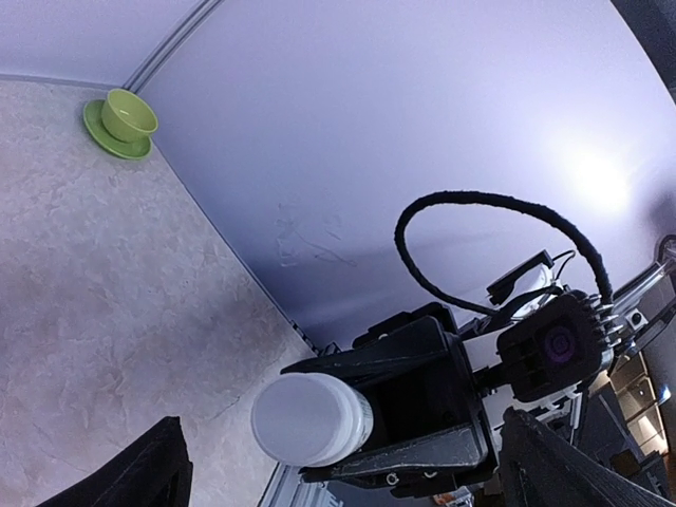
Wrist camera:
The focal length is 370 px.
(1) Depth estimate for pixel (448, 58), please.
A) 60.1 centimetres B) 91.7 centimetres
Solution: A
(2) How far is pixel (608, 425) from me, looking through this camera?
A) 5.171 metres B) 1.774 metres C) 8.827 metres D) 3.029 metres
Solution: D
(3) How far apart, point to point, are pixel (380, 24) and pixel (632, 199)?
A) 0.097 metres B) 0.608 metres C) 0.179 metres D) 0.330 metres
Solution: B
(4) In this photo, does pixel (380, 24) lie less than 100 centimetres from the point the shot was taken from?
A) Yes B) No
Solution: A
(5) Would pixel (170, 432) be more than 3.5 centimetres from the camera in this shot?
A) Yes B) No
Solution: A
